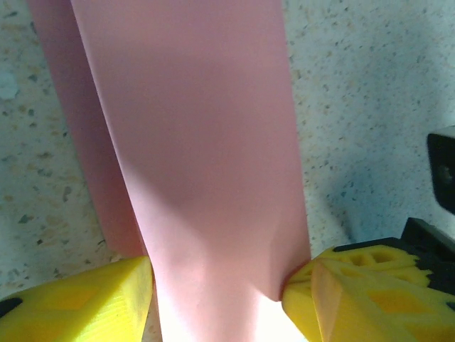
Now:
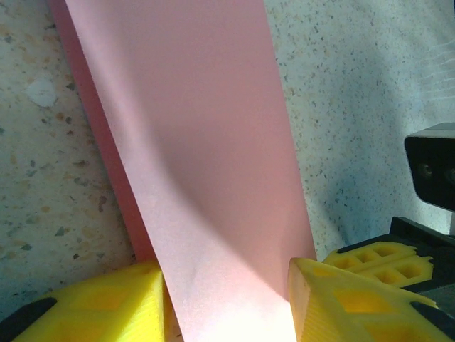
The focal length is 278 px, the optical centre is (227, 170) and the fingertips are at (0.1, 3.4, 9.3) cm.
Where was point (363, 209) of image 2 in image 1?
[377, 203]
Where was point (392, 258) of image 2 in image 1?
[387, 267]
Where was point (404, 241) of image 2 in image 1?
[409, 249]
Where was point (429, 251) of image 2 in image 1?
[432, 263]
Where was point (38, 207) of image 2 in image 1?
[1, 196]
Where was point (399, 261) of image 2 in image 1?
[394, 270]
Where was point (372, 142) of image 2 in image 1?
[401, 130]
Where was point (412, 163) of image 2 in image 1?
[433, 164]
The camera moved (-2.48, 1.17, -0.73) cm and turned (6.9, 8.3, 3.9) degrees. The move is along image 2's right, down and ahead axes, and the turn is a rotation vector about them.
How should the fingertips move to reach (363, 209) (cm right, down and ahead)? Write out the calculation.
Same point in image 1: (377, 203)
Lens distortion: small
With the camera's turn undone = (377, 203) rotated by (-6.9, -8.3, -3.9) degrees = (334, 226)
Parallax in x = 334 - 363 = -29 px
Pixels from centre = 334 - 227 = 107 px
Depth = (focal length * move right - pixels from centre * move ahead) / parallax = (278 * (-2.48) - 107 * (-0.73)) / (-29) = (-689.44 - (-78.11)) / (-29) = -611.33 / (-29) = 21.1 cm
Right of the camera = (x - centre x) * depth / focal length = (363 - 227) * 21.1 / 278 = 10.3 cm
Down from the camera = (y - centre y) * depth / focal length = (209 - 170) * 21.1 / 278 = 3.0 cm
Offset = (right, down, depth) - fingertips = (10.3, 3.0, 21.1) - (0.1, 3.4, 9.3) = (10.2, -0.4, 11.8) cm
Between the fingers? no
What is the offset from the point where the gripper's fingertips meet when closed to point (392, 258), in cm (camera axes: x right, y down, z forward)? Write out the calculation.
Same point in image 1: (387, 267)
Lens distortion: small
With the camera's turn undone = (387, 267) rotated by (-6.9, -8.3, -3.9) degrees = (350, 288)
Parallax in x = 350 - 392 = -42 px
Pixels from centre = 350 - 227 = 123 px
Depth = (focal length * move right - pixels from centre * move ahead) / parallax = (278 * (-2.48) - 123 * (-0.73)) / (-42) = (-689.44 - (-89.79)) / (-42) = -599.65 / (-42) = 14.3 cm
Right of the camera = (x - centre x) * depth / focal length = (392 - 227) * 14.3 / 278 = 8.5 cm
Down from the camera = (y - centre y) * depth / focal length = (258 - 170) * 14.3 / 278 = 4.5 cm
Offset = (right, down, depth) - fingertips = (8.5, 4.5, 14.3) - (0.1, 3.4, 9.3) = (8.4, 1.1, 5.0) cm
Between the fingers? no
